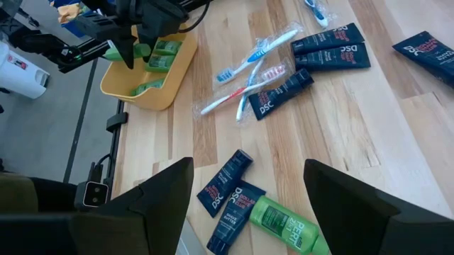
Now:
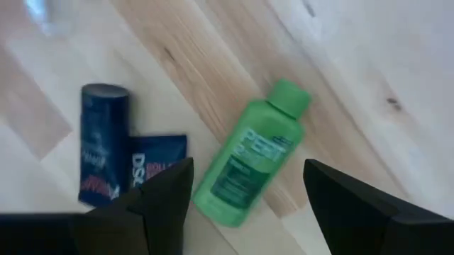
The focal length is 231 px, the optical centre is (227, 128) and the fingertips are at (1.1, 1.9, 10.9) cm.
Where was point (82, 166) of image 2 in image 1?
[214, 179]
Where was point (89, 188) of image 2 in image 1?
[207, 191]
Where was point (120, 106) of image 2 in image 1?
[247, 163]
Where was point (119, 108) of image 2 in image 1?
[246, 164]
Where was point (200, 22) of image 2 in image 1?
[297, 149]
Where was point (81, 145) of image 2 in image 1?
[221, 169]
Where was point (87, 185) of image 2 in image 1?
[207, 189]
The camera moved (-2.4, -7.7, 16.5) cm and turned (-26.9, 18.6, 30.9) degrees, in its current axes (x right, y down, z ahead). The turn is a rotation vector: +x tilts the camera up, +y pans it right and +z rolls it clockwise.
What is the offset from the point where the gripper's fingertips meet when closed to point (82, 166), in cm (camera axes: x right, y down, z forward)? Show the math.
Match in image 1: (214, 179)
Lens distortion: small
Without the rotation = (214, 179) rotated by (26.9, -18.6, -30.9) degrees = (138, 94)
Disparity in y = 94 - 166 = -72 px
Pixels from centre = 94 - 128 = -34 px
Depth = (focal length · move down - pixels from centre · move ahead) / disparity = (231 · (-7.7) - (-34) · 16.5) / (-72) = (-1778.7 - (-561)) / (-72) = -1217.7 / (-72) = 16.9 cm
Right of the camera = (x - centre x) · depth / focal length = (82 - 227) · 16.9 / 231 = -10.6 cm
Down from the camera = (y - centre y) · depth / focal length = (166 - 128) · 16.9 / 231 = 2.8 cm
Offset = (right, down, depth) - fingertips = (-10.6, 2.8, 16.9) - (1.1, 1.9, 10.9) = (-11.7, 0.9, 6.0) cm
Would closing now pinch that exact spot? no
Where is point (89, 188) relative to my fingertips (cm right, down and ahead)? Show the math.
Match in image 1: (207, 191)
Lens distortion: small
Without the rotation = (207, 191) rotated by (26.9, -18.6, -30.9) degrees = (139, 108)
Disparity in y = 108 - 188 = -80 px
Pixels from centre = 108 - 128 = -20 px
Depth = (focal length · move down - pixels from centre · move ahead) / disparity = (231 · (-7.7) - (-20) · 16.5) / (-80) = (-1778.7 - (-330)) / (-80) = -1448.7 / (-80) = 18.1 cm
Right of the camera ≈ -11.0 cm
Down from the camera ≈ 4.7 cm
Offset = (right, down, depth) - fingertips = (-11.0, 4.7, 18.1) - (1.1, 1.9, 10.9) = (-12.1, 2.8, 7.2) cm
Would closing now pinch that exact spot? no
